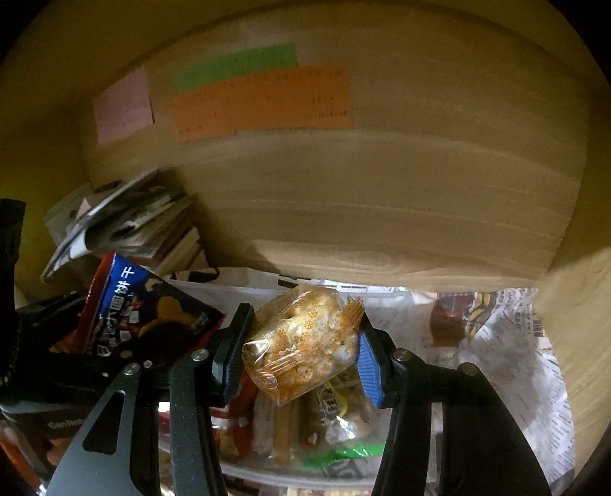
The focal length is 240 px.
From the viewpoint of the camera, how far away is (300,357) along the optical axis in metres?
0.09

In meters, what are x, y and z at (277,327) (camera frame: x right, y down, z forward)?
(-0.009, 0.032, 0.098)

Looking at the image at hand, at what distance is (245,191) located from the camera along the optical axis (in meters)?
0.26

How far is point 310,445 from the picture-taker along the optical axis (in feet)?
0.44

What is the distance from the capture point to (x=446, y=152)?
0.18m

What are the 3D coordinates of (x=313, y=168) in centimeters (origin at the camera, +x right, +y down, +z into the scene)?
(1.4, -8.5, 22.4)

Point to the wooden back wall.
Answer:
(382,183)

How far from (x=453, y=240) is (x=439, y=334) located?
0.11 m

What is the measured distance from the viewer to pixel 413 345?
22.9cm

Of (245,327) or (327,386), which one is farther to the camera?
(327,386)

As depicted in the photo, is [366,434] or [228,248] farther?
[228,248]

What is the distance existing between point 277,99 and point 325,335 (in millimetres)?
205

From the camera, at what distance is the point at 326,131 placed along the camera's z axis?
0.20 meters

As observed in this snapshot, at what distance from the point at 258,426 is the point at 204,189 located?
0.859 feet

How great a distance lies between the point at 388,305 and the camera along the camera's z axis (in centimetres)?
27.6

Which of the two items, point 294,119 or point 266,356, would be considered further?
point 294,119

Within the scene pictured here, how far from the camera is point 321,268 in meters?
0.30

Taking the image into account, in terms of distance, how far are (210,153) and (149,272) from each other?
159 mm

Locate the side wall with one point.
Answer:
[581,343]
